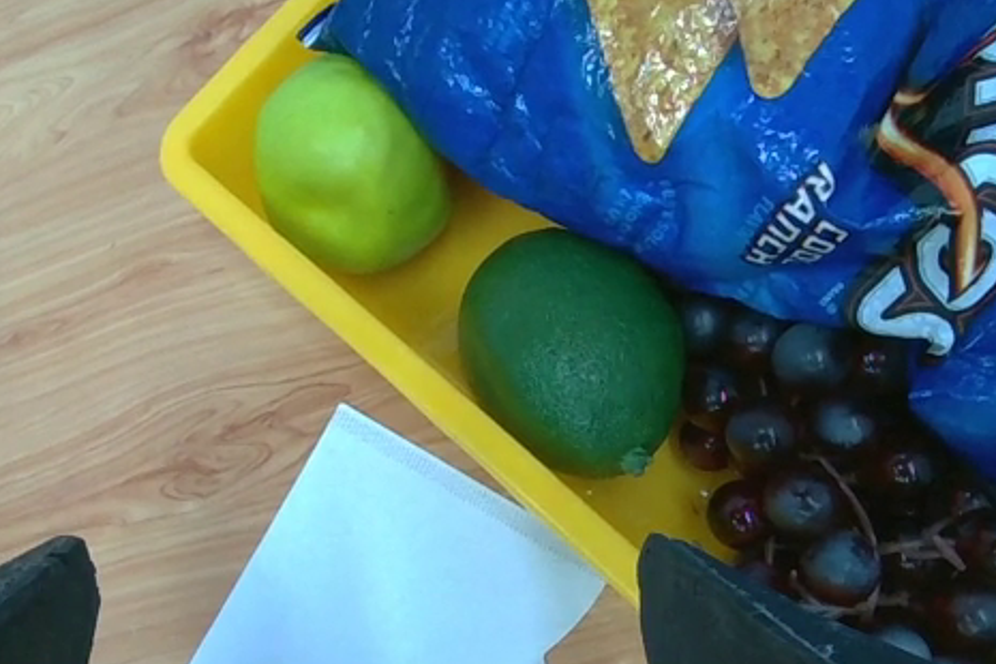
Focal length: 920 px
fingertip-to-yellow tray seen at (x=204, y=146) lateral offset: 5.2 centimeters to the left
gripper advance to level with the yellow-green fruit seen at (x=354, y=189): 17.0 centimeters
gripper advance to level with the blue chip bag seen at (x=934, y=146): 11.2 centimeters
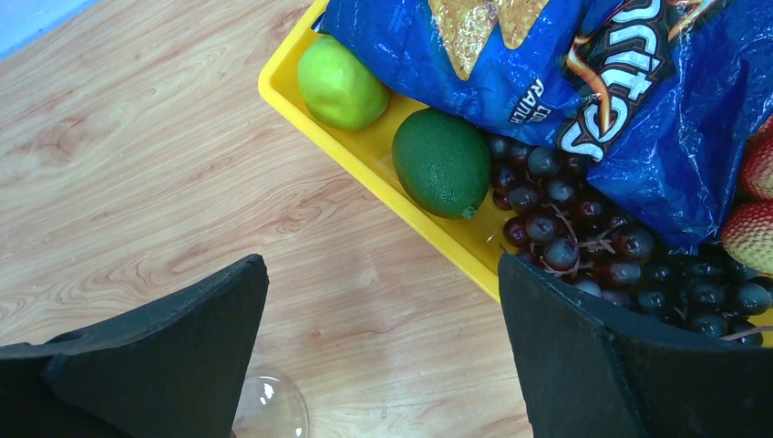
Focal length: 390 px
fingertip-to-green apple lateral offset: 2.2 centimeters to the left
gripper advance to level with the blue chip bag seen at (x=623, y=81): 9.1 centimeters
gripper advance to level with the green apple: 16.4 centimeters
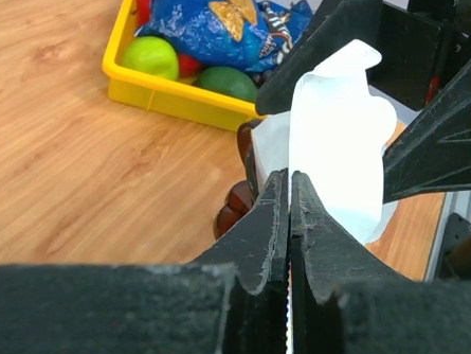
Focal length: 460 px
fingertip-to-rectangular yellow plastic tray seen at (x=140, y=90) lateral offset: 18.2 centimeters to the left
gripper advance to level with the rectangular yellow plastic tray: 29.5 centimeters
